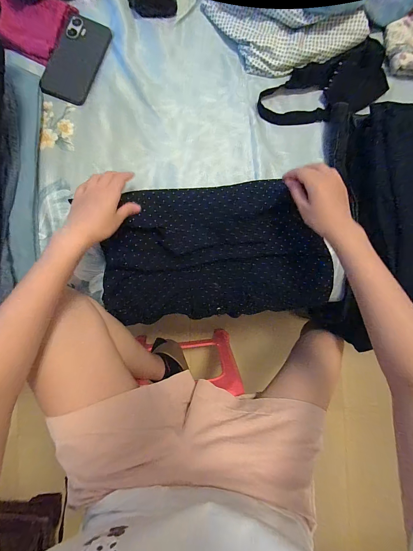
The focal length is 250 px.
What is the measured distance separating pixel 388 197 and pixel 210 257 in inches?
12.42

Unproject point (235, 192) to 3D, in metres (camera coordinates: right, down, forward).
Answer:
(0.053, -0.147, 0.456)

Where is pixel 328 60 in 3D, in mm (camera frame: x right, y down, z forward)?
(237, -419, 498)

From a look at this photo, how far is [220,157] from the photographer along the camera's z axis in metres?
0.493

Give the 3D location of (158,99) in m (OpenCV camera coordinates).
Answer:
(-0.091, -0.334, 0.484)

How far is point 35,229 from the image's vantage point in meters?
0.427

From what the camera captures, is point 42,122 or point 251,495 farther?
point 42,122

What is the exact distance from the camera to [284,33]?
1.619 ft

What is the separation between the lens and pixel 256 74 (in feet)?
1.646

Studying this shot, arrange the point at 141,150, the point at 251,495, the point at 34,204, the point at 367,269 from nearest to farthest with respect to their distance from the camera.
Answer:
the point at 367,269
the point at 251,495
the point at 34,204
the point at 141,150

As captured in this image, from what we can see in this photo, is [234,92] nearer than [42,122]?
No

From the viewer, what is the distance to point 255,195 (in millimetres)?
453

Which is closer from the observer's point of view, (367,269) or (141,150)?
(367,269)

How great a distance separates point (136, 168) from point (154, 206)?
0.293ft

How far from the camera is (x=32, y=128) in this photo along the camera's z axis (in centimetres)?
42.9

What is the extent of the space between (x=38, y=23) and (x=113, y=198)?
15.45 inches

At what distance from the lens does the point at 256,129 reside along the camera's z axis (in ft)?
1.639

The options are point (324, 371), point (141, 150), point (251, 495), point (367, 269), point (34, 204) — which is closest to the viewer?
point (367, 269)

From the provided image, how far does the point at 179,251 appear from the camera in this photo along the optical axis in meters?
0.434

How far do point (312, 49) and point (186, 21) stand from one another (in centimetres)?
25.4

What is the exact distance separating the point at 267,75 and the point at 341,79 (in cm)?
14.7

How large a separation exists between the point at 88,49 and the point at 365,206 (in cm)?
58.4

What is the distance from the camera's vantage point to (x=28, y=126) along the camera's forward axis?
425mm
